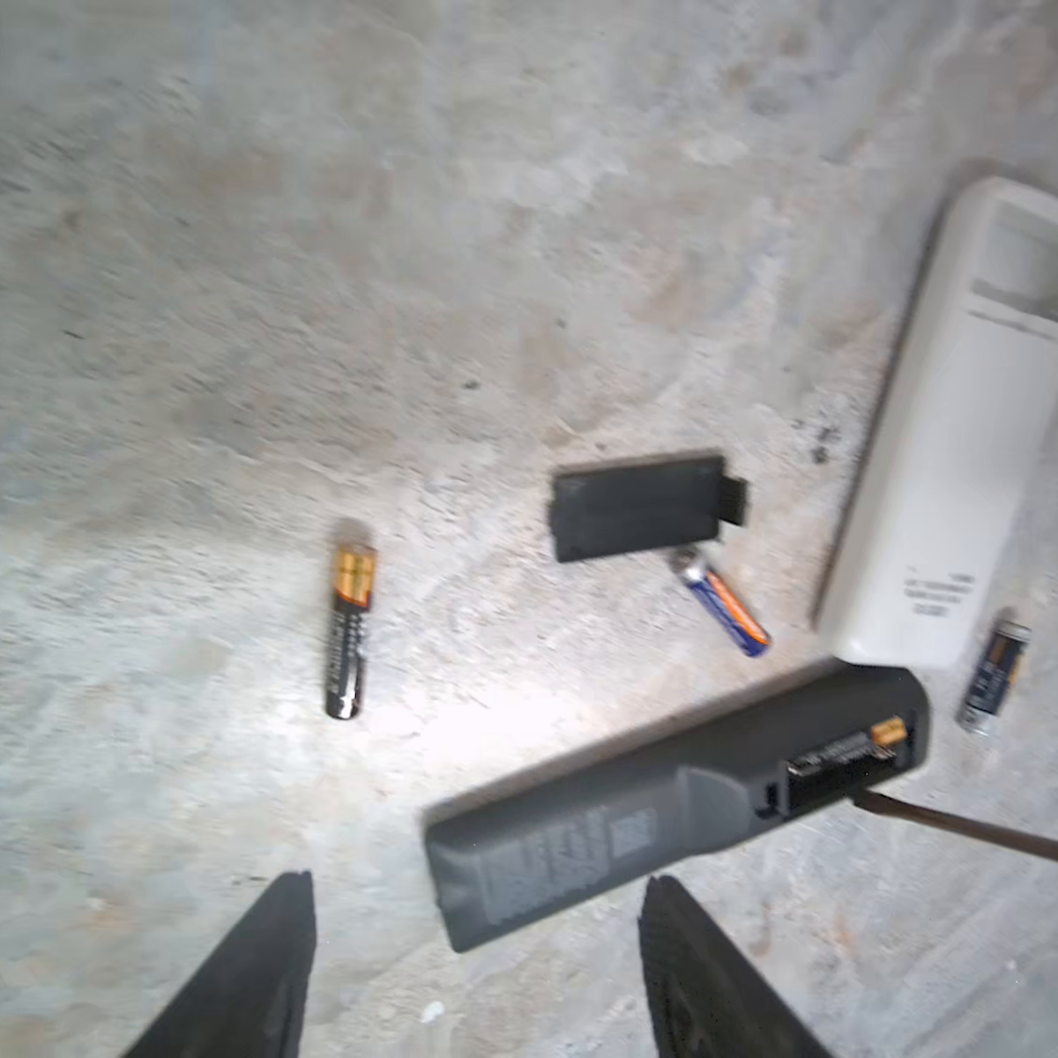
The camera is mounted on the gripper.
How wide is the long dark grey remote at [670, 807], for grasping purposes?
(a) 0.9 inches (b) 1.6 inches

(b)

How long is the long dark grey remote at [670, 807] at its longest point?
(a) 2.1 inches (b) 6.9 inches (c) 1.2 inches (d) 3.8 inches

(b)

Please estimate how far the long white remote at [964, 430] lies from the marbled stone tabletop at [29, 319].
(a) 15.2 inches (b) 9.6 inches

(b)

